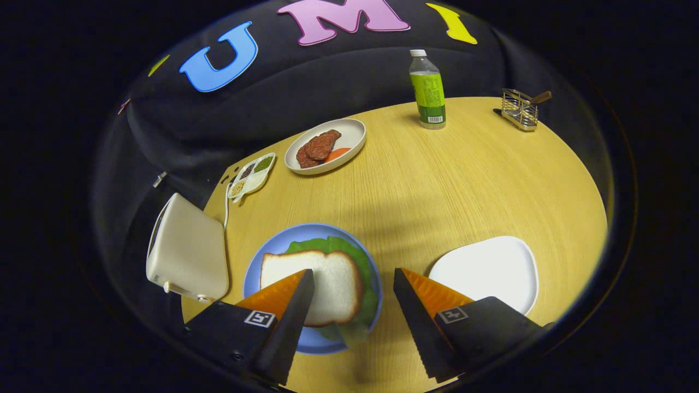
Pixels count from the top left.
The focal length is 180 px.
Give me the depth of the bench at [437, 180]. It's about 24.6 cm away.
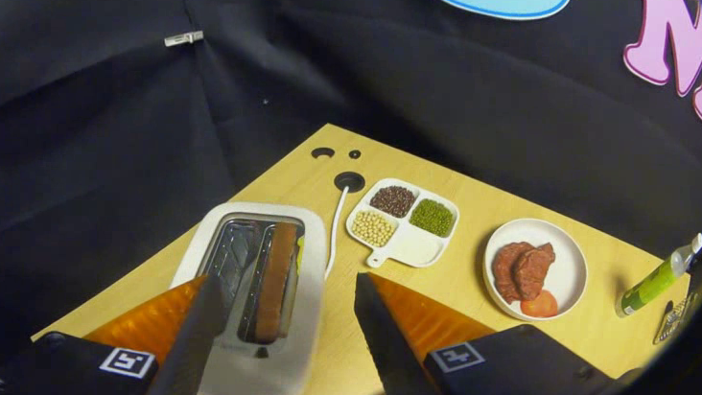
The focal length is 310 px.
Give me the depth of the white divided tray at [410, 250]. It's about 44.7 cm away.
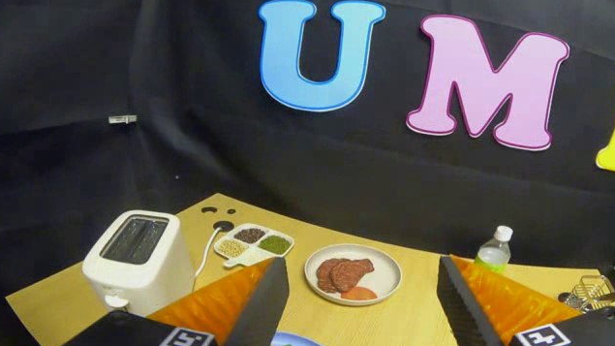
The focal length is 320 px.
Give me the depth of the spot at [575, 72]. It's about 48.0 cm away.
